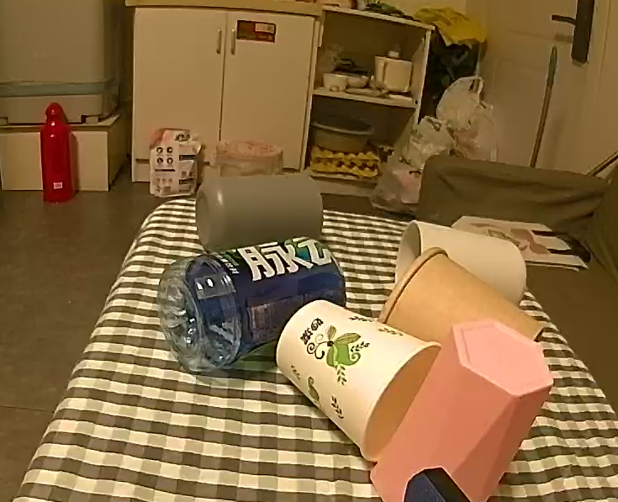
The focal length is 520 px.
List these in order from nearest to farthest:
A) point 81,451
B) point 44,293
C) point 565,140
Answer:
point 81,451 < point 44,293 < point 565,140

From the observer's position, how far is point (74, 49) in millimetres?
1712

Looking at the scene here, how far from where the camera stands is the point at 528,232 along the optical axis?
49.90 inches

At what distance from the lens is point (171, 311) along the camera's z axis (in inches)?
12.09

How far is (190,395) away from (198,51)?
6.135 feet

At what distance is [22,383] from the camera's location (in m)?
0.926

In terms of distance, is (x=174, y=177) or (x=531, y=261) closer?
(x=531, y=261)

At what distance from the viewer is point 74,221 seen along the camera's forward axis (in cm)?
167.4

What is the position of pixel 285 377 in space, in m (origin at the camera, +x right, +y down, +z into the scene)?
(-0.014, 0.080, 0.319)

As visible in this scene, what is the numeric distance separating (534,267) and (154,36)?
1.579m

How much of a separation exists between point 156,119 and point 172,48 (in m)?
0.306

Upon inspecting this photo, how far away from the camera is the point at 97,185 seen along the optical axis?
195.6 cm

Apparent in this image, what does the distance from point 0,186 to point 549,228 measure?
2027mm

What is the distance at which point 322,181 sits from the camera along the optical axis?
2.220m

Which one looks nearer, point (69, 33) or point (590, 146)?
point (590, 146)

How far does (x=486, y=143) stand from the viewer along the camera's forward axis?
6.925 ft

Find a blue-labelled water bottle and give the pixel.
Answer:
(248, 303)

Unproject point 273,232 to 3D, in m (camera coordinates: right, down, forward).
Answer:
(-0.031, -0.016, 0.452)
